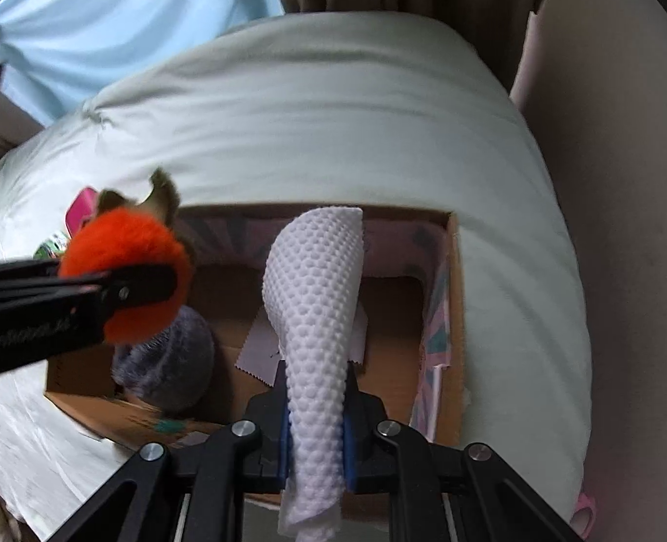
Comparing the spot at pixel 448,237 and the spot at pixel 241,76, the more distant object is the spot at pixel 241,76.
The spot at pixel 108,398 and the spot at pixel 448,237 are 29.9 centimetres apart.
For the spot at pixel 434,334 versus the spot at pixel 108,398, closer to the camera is the spot at pixel 434,334.
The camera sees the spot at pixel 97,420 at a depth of 13.3 centimetres.
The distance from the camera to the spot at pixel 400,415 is 18.8 centimetres.
